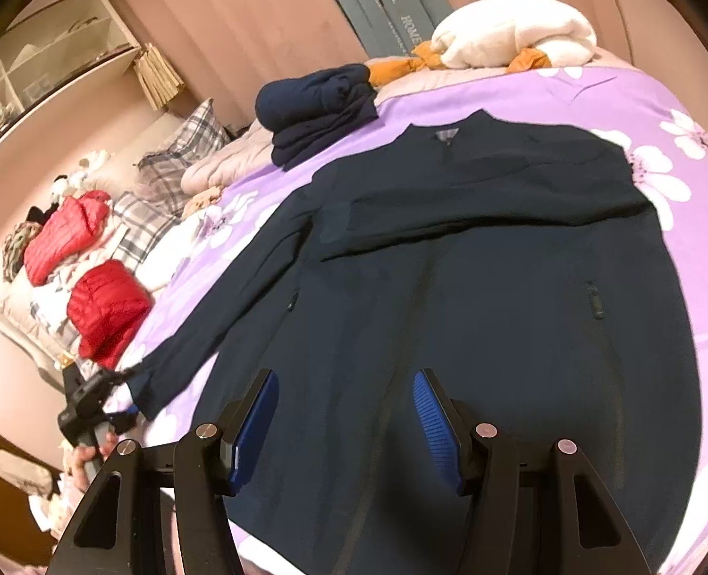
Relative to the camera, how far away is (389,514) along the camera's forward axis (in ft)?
0.484

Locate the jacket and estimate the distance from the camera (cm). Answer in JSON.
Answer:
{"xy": [467, 283], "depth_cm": 24.4}

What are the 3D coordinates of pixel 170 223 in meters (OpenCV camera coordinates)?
(-0.679, -0.245, 0.915)

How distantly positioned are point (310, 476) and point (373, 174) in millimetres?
425

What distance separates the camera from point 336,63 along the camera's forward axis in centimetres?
111.4

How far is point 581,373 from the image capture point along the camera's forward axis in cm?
14.9

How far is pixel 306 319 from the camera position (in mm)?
304

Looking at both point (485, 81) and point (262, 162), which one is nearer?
point (485, 81)

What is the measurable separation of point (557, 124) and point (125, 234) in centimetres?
118.8

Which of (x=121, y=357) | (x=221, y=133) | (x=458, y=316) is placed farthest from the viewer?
(x=221, y=133)

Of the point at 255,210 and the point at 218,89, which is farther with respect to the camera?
the point at 218,89

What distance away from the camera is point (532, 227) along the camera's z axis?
0.818ft

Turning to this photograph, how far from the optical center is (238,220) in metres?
0.653

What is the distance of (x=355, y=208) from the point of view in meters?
0.367

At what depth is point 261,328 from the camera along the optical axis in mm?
330

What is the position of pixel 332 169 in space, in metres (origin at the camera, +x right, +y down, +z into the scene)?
(-0.040, -0.224, 0.522)

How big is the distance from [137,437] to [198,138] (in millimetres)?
1272
